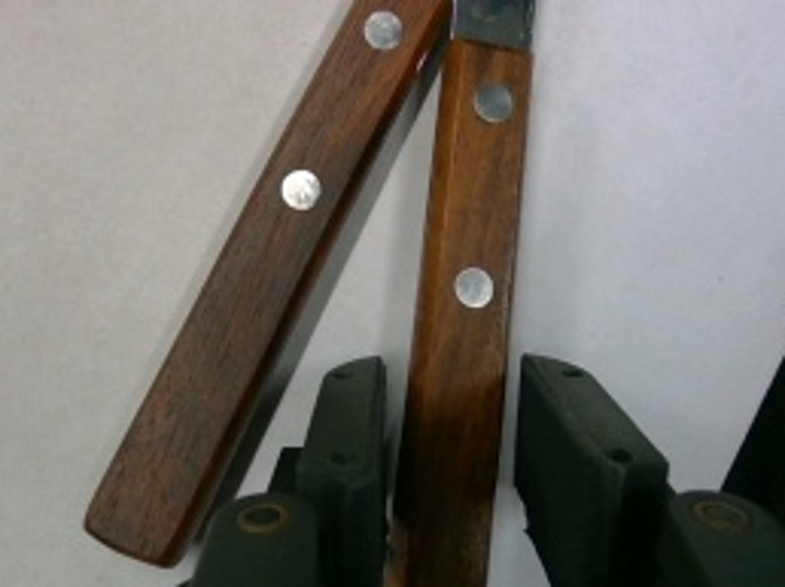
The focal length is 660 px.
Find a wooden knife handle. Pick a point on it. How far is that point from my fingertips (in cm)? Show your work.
Where the fingertips would meet: at (454, 409), depth ≈ 11.4 cm
Wooden knife handle: at (439, 527), depth ≈ 9.0 cm
Forward = object depth − fingertip depth = 9.0 − 11.4 = -2.4 cm
Right of the fingertips ≈ -0.4 cm
Down from the fingertips ≈ 1.5 cm
Total distance = √(forward² + right² + down²) = √((-2.4)² + (-0.4)² + 1.5²) = 2.9 cm
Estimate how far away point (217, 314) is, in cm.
10.1
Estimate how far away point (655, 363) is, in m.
0.11
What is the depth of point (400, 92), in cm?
10.2
